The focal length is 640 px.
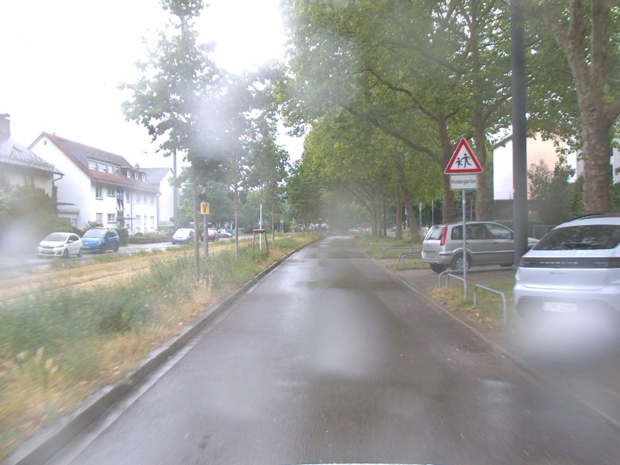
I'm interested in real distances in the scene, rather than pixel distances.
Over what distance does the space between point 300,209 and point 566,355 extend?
167ft

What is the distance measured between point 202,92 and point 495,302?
8.28 m

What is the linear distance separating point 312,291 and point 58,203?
43500 mm

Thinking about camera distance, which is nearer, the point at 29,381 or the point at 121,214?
the point at 29,381

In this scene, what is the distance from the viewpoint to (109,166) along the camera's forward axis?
74.0 m

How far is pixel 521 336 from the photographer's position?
29.6ft

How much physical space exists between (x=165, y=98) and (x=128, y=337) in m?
7.94

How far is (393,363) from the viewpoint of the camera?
7510 millimetres

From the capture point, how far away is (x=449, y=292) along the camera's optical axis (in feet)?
46.5

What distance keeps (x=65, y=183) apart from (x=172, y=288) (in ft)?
191

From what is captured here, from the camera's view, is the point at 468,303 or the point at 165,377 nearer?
the point at 165,377

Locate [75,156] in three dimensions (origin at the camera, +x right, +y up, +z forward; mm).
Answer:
(-24366, 7487, 67770)

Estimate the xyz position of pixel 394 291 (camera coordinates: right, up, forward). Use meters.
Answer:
(2.05, -1.37, 15.48)

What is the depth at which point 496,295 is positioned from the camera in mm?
13006

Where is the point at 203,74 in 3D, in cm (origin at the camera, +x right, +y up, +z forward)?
(-247, 347, 1489)

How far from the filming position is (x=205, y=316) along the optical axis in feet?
34.2

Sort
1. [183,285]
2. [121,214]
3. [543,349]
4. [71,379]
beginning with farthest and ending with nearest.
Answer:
[121,214]
[183,285]
[543,349]
[71,379]

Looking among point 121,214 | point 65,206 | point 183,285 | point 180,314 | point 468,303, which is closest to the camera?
point 180,314

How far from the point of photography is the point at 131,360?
271 inches

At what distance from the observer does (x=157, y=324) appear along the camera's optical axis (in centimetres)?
896

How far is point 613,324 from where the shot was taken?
7.41 metres

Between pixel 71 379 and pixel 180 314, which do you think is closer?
pixel 71 379

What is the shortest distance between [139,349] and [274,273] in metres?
13.9
